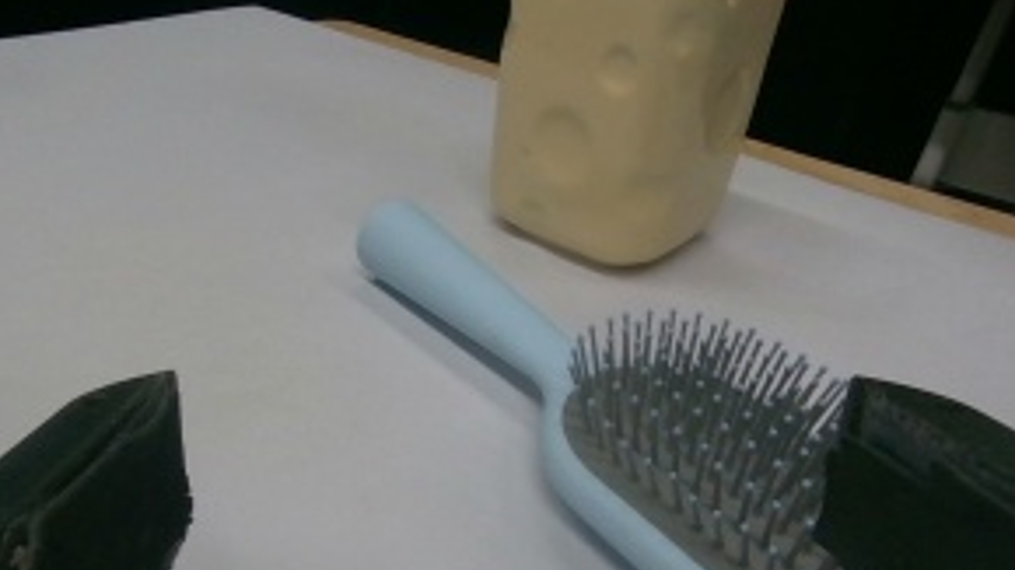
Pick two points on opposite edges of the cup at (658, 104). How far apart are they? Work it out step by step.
True span: about 9.7 cm
Edge pixels: (501, 82), (747, 117)
Span in the image = sqrt((747 - 501)^2 + (117 - 82)^2) = 248 px
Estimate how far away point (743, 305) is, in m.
0.29
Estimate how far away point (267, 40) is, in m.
0.58
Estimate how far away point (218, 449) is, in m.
0.21
